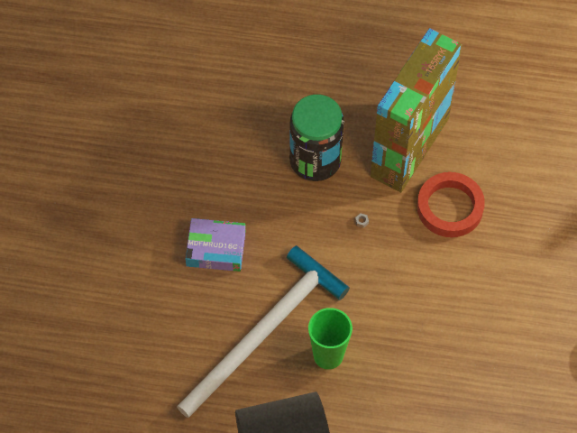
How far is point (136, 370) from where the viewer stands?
2622 millimetres

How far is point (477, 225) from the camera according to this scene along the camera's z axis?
2737mm

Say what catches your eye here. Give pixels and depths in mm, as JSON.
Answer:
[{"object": "cup", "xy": [329, 336], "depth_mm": 2625}, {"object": "box", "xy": [215, 244], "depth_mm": 2690}]

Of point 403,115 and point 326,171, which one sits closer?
point 403,115

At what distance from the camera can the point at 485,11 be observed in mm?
2933

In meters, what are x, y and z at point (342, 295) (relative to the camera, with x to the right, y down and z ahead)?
(0.084, 0.124, 2.666)

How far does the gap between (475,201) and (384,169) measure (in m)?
0.156

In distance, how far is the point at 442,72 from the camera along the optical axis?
260.6cm

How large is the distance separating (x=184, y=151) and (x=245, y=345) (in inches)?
14.78

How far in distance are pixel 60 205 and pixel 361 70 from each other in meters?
0.557

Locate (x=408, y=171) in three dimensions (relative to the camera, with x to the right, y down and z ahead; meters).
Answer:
(0.195, -0.072, 2.738)

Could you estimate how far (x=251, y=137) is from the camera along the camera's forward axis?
281.4 centimetres

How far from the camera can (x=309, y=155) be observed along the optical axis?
8.849ft

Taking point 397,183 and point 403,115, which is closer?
point 403,115

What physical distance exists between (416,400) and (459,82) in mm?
580

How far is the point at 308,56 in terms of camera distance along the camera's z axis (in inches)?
113.71

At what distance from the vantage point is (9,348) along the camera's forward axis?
2.638m
